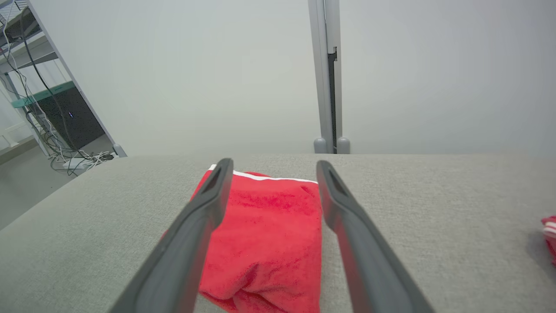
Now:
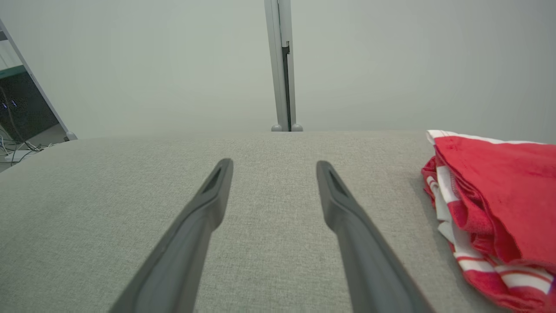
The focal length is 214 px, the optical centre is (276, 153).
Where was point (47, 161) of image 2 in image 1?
[91, 185]
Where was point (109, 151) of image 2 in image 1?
[149, 176]
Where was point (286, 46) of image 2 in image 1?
[333, 52]
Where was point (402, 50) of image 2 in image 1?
[478, 50]
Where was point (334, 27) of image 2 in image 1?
[391, 27]
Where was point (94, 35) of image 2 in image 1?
[135, 53]
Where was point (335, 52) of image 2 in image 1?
[392, 56]
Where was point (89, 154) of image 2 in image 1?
[130, 180]
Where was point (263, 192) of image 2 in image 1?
[327, 253]
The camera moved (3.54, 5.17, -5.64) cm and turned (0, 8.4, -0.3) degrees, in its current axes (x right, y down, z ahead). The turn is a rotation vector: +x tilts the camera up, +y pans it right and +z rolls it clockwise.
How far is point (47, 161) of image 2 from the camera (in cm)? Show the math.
Same point in image 1: (91, 185)
Lens distortion: too large to triangulate
Estimated depth ≈ 45.0 cm
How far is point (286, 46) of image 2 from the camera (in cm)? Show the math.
Same point in image 1: (333, 52)
Lens distortion: small
Without the rotation = (333, 52) rotated by (0, -8.4, 0.3) degrees = (301, 55)
Disparity in x = 301 - 286 = 15 px
Pixels from centre = 301 - 276 = 25 px
Depth = (focal length × move right - pixels from centre × move ahead) / disparity = (214 × 3.54 - 25 × (-5.64)) / 15 = (757.56 - (-141)) / 15 = 898.56 / 15 = 59.9 cm
